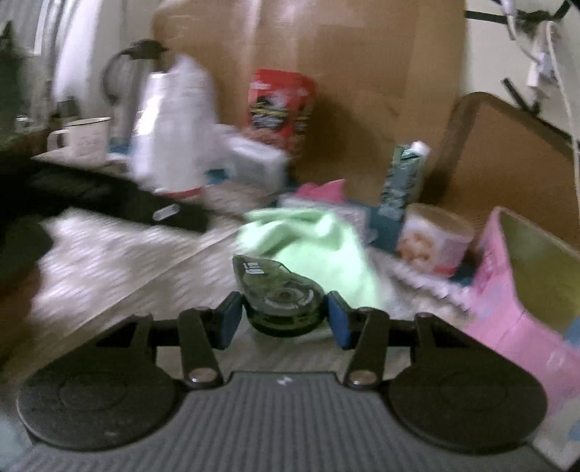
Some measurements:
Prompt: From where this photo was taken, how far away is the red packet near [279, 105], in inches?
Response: It's roughly 15.5 inches from the lens.

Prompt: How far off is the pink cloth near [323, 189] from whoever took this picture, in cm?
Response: Roughly 29.3 centimetres.

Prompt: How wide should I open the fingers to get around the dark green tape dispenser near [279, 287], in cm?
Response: I'd estimate 4.0 centimetres.

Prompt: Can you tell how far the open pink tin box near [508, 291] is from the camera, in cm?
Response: I'd estimate 12.3 centimetres.

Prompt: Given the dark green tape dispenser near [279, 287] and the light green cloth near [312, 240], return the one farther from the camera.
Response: The light green cloth is more distant.

